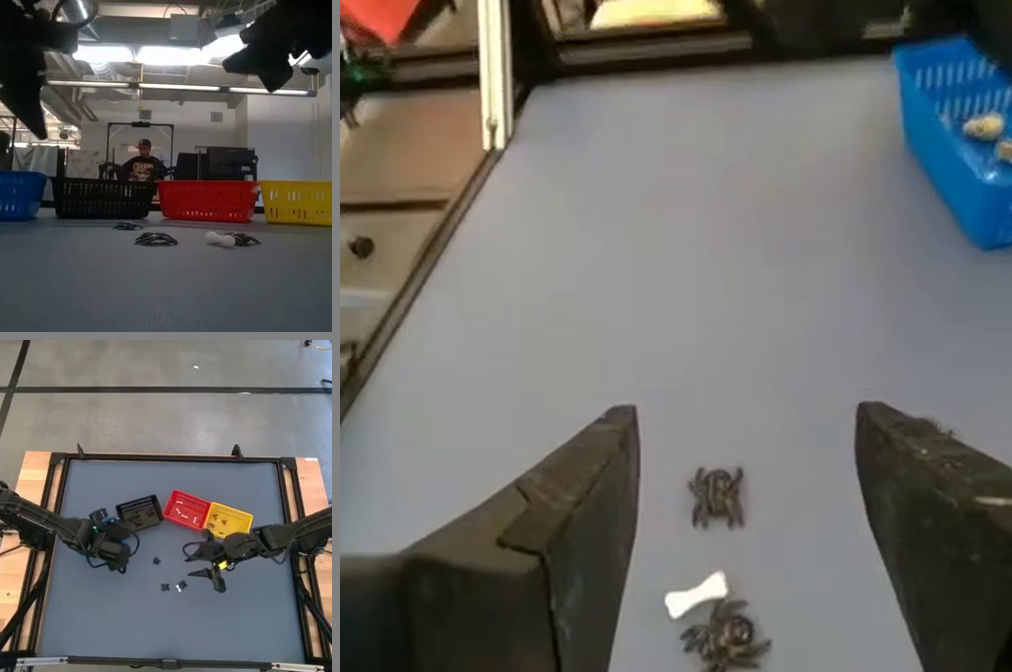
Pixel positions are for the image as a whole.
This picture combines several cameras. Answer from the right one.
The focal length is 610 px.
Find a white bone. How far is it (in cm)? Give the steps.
Pixel: (695, 596)
Endpoints: (667, 607), (725, 584)
Size in the image = √((725 - 667)² + (607 - 584)²) = 62 px
Real size ≈ 2.5 cm
Depth = focal length × real size / size in the image = 610 × 2.5 / 62 = 24.6 cm
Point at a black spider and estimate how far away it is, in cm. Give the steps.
Pixel: (717, 490)
Endpoints: (716, 469), (716, 522)
Size in the image = 522 - 469 = 53 px
Real size ≈ 2.3 cm
Depth = focal length × real size / size in the image = 610 × 2.3 / 53 = 26.5 cm
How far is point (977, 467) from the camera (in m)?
0.077
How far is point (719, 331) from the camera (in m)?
0.340
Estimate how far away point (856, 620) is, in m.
0.233
